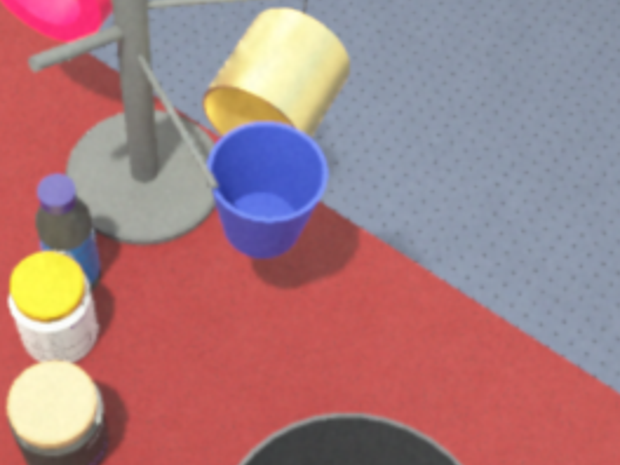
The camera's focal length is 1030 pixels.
the spot at pixel (76,445) vs the spot at pixel (320,135), which is further away
1) the spot at pixel (76,445)
2) the spot at pixel (320,135)
-> 2) the spot at pixel (320,135)
Does the mug @ (278,73) lie beyond 150 cm of the camera?
1) No
2) Yes
-> 1) No
What is the direct line distance between the spot at pixel (252,266) and the cup @ (266,186)?
1) 7 cm
2) 4 cm
3) 13 cm
4) 2 cm
-> 3) 13 cm
Figure out whether the spot at pixel (344,12) or the jar @ (57,421) is nearer the camera.
1) the spot at pixel (344,12)
2) the jar @ (57,421)
-> 2) the jar @ (57,421)
